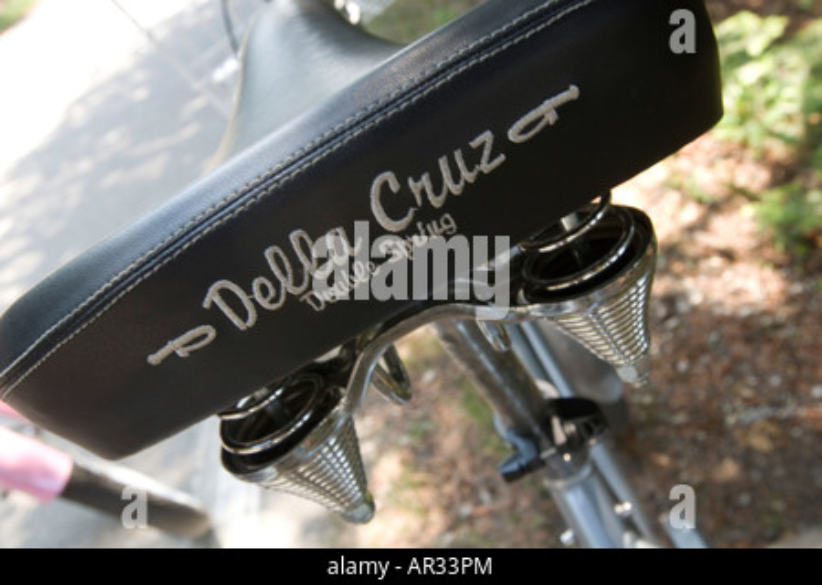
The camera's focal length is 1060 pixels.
the chrome coil spring near (598, 282) camera distance:
40.9 cm.
the spot at pixel (561, 52) camera distance:
34.5 cm.
the spot at pixel (335, 200) camera distance:
35.1 cm.
the spot at pixel (320, 339) camera distance:
38.3 cm.
the spot at pixel (130, 430) camera distance:
39.2 cm.
Euclidean the spot at pixel (130, 430)–the chrome coil spring near (598, 282):
18.5 cm.
